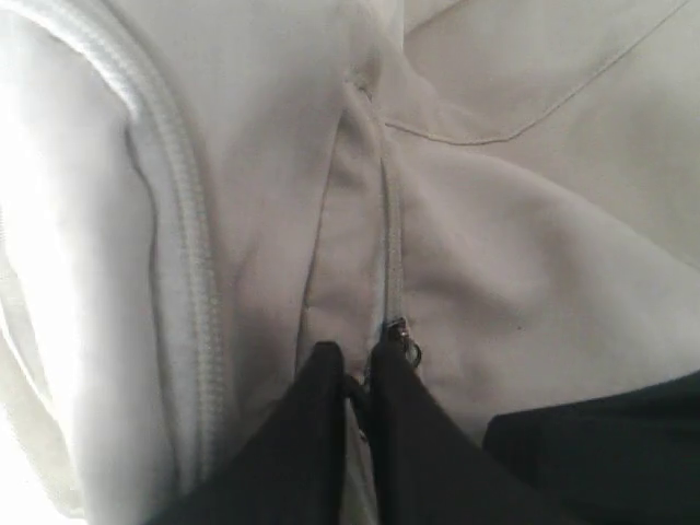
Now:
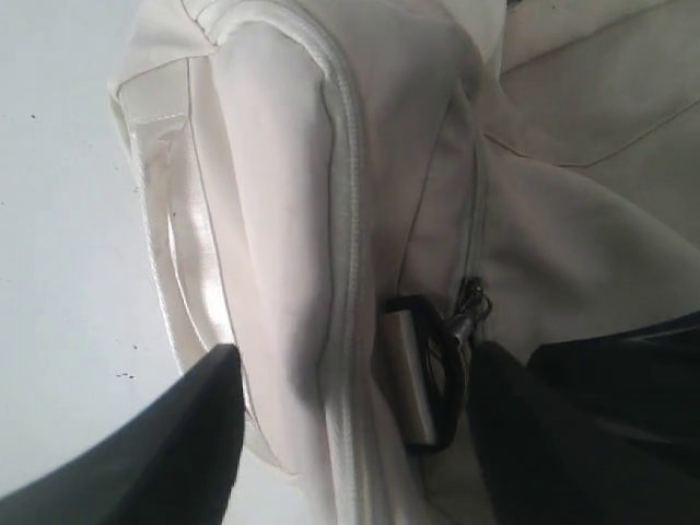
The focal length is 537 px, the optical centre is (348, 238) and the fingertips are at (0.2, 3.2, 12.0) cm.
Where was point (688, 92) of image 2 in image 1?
[619, 37]
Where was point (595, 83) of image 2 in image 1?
[512, 36]
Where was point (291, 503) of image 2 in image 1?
out of view
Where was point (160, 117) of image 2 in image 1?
out of view
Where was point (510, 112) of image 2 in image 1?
[419, 90]
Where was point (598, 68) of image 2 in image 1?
[514, 18]
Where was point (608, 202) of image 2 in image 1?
[539, 194]
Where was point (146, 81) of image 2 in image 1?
out of view
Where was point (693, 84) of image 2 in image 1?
[624, 27]
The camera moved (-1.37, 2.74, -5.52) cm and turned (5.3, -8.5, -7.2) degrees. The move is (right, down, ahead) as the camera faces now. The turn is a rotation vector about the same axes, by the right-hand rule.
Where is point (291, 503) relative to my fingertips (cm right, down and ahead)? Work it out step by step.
Same point in image 1: out of view, so can't triangulate
Depth by eye ≈ 27.5 cm
Right of the camera ≈ -2.9 cm
Down from the camera ≈ 13.4 cm
Offset = (right, down, depth) − fingertips = (-2.9, 13.4, 27.5) − (0.2, 3.2, 12.0) = (-3.1, 10.2, 15.5) cm
Between the fingers? no
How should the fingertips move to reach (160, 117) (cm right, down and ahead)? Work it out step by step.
Same point in image 1: out of view, so can't triangulate
Depth by eye ≈ 25.9 cm
Right of the camera = (x − centre x) × depth / focal length = (160 − 348) × 25.9 / 537 = -9.1 cm
Down from the camera = (y − centre y) × depth / focal length = (117 − 238) × 25.9 / 537 = -5.8 cm
Offset = (right, down, depth) − fingertips = (-9.1, -5.8, 25.9) − (0.2, 3.2, 12.0) = (-9.3, -9.0, 13.9) cm
Between the fingers? no
